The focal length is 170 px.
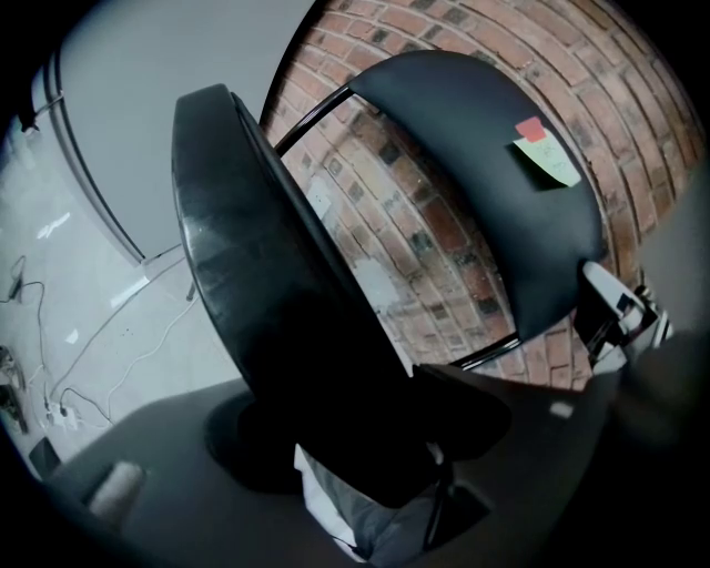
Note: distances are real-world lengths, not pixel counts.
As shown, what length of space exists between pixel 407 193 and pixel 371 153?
0.12 m

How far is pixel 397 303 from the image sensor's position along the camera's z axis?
1.473 ft

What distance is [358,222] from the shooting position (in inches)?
15.71

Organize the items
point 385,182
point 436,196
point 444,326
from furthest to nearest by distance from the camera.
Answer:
1. point 444,326
2. point 385,182
3. point 436,196

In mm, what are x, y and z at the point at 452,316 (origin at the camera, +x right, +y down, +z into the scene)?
(219, 80, 362)

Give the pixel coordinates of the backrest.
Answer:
(489, 143)

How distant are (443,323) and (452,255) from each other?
17.9cm

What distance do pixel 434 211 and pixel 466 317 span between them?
244mm

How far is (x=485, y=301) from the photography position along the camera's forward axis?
0.969 ft

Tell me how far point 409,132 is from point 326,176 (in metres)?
0.23

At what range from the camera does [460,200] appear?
0.24 meters

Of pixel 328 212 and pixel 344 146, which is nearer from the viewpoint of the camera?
pixel 344 146

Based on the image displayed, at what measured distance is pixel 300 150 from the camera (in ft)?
1.27

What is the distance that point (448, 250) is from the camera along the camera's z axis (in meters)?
0.30

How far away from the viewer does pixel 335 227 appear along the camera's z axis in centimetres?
45.5

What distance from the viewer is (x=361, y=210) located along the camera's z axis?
1.241ft

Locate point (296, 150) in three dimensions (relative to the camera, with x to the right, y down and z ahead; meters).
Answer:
(-0.182, -0.388, 0.395)

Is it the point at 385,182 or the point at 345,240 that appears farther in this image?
the point at 345,240
